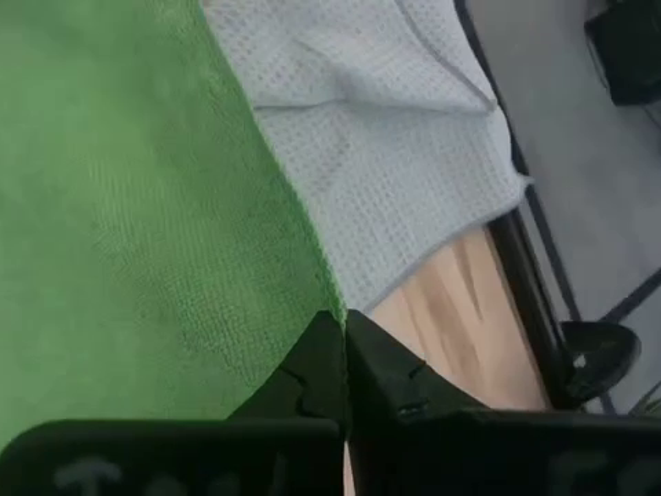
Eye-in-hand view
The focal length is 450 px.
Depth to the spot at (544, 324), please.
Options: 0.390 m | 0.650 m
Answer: 0.390 m
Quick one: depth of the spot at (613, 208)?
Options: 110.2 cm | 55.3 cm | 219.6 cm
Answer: 219.6 cm
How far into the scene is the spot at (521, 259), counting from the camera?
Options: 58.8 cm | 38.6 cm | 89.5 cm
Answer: 38.6 cm
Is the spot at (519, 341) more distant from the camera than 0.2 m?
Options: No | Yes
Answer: Yes
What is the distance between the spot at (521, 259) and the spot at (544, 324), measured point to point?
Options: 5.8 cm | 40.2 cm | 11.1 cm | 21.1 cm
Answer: 5.8 cm
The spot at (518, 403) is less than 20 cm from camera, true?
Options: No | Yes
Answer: No
